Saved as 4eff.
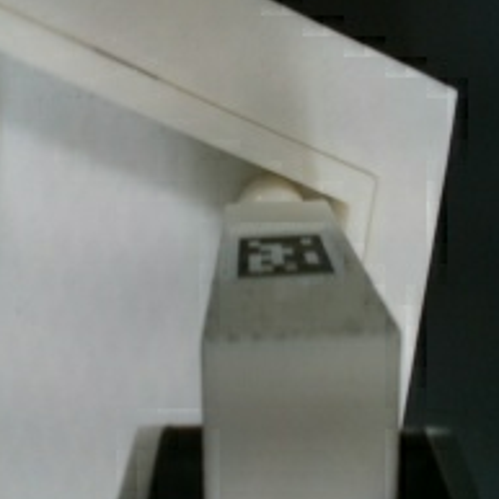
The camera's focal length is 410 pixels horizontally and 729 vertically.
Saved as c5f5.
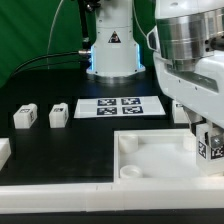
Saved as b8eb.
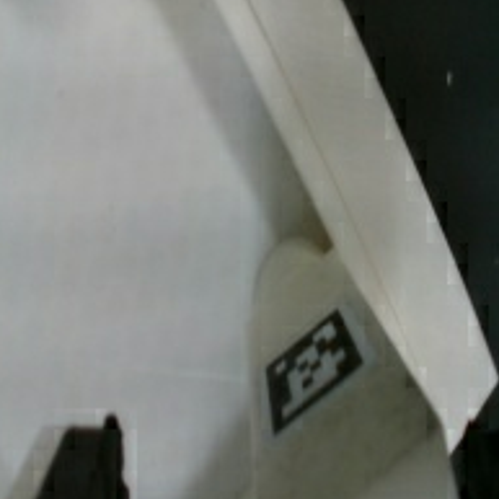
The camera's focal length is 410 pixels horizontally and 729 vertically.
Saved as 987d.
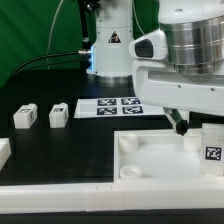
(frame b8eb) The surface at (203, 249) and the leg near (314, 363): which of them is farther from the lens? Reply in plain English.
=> The farther one is the surface at (203, 249).
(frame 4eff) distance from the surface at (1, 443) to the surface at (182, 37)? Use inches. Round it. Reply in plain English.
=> Estimated: 5 inches.
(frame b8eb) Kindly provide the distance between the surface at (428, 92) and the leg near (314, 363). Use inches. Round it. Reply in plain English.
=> approx 3 inches
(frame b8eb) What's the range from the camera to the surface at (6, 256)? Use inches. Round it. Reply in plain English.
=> I'd estimate 6 inches.
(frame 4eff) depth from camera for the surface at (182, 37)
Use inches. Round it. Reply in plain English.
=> 5 inches.
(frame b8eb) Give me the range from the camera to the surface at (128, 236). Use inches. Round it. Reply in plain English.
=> Close to 6 inches.
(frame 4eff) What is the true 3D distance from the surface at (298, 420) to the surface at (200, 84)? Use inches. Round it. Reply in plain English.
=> They're about 3 inches apart.
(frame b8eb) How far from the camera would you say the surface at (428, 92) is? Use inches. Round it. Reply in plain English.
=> The camera is 6 inches from the surface at (428, 92).
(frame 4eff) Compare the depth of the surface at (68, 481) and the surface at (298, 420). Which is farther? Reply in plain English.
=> I think the surface at (68, 481).
